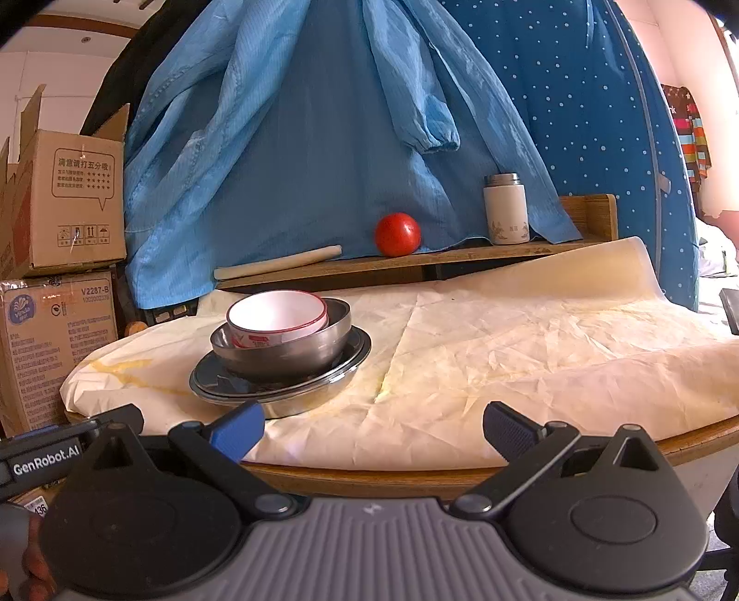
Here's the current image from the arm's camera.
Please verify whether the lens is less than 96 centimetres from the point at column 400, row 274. Yep.
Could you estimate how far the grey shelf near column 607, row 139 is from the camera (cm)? I can't see the grey shelf here.
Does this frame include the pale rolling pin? Yep.
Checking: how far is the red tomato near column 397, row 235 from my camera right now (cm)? 49.5 centimetres.
